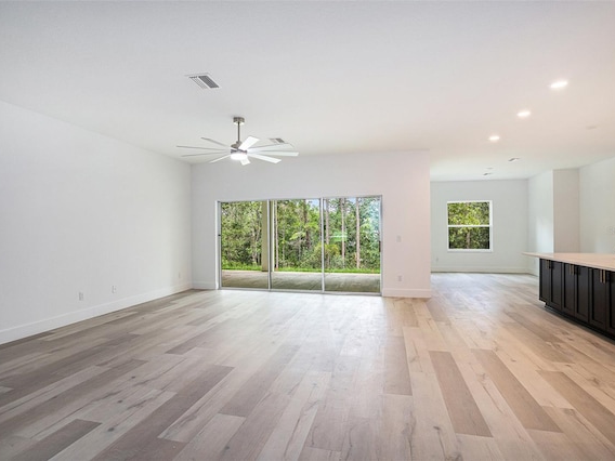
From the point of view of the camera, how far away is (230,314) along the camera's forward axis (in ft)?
16.8

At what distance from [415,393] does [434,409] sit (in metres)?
0.24

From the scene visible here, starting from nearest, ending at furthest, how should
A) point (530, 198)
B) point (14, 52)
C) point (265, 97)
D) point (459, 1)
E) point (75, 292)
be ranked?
point (459, 1)
point (14, 52)
point (265, 97)
point (75, 292)
point (530, 198)

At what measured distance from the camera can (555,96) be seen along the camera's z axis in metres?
3.83

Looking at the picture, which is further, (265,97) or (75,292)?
(75,292)

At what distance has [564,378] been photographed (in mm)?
2889

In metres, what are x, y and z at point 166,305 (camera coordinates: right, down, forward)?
(-2.41, 1.28, 5.68)

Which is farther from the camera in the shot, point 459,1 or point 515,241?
point 515,241

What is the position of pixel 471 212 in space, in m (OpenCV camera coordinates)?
(4.99, -0.55, 10.38)

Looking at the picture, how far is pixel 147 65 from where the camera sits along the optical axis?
3.03 m

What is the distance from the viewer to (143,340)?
3.85 metres

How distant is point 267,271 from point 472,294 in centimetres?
418

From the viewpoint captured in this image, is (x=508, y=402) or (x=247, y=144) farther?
(x=247, y=144)

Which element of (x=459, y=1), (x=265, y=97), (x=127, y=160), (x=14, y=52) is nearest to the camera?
(x=459, y=1)

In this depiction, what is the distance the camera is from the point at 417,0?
7.36 ft

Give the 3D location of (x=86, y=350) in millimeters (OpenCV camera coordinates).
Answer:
(-2357, 1273, 3529)

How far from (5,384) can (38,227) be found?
214 centimetres

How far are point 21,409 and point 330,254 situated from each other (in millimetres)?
5298

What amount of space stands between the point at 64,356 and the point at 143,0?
131 inches

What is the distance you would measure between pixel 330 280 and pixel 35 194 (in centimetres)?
555

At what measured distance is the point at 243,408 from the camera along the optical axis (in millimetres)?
2365

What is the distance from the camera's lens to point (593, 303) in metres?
4.16

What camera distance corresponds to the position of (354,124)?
15.9 feet
